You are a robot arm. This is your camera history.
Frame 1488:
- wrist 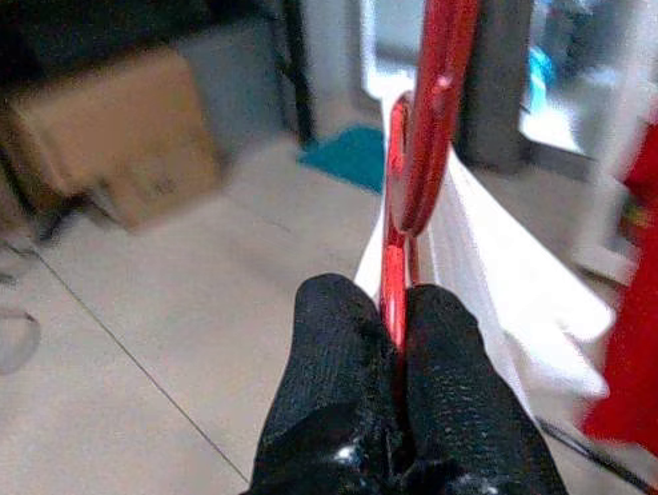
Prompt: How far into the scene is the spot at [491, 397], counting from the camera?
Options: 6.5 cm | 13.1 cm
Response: 6.5 cm

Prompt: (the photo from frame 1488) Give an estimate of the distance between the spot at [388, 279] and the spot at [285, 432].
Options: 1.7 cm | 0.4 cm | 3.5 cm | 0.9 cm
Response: 3.5 cm

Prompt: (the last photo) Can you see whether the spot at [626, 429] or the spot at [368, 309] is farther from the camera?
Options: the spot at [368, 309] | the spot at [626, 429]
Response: the spot at [626, 429]

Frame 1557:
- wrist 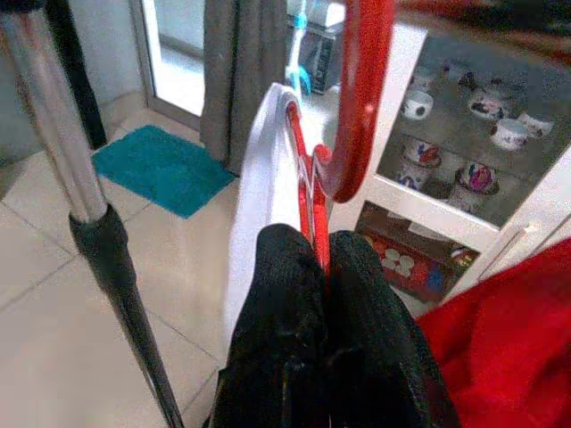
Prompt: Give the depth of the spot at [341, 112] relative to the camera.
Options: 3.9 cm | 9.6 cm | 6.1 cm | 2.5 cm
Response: 6.1 cm

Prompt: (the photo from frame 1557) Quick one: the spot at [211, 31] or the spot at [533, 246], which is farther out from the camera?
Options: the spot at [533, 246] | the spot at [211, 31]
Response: the spot at [211, 31]

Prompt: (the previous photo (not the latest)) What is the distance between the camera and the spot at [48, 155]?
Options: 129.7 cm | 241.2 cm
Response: 129.7 cm

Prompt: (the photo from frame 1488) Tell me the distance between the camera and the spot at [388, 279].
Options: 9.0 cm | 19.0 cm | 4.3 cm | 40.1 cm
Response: 9.0 cm

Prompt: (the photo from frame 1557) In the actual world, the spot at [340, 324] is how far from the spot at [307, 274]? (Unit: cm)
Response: 1.2 cm

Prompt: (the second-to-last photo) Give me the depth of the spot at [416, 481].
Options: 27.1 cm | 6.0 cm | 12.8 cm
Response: 6.0 cm

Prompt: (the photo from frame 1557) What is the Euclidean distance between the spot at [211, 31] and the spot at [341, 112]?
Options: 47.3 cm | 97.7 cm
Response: 97.7 cm

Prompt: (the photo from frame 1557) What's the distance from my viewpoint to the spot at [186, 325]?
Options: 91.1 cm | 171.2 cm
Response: 91.1 cm

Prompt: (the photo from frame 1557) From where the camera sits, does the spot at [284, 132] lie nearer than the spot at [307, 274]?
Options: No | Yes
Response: No

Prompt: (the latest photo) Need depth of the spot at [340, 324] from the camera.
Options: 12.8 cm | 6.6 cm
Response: 6.6 cm

